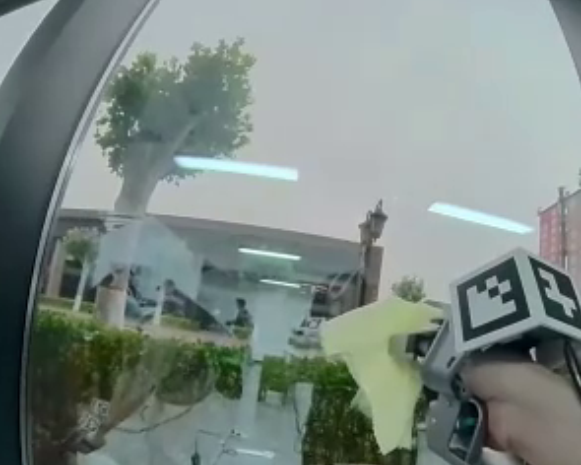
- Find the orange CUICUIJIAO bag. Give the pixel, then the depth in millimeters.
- I don't see any orange CUICUIJIAO bag in this image.
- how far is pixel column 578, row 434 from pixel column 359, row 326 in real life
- About 237mm
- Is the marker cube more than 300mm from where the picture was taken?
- No
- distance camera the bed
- I don't see a bed.
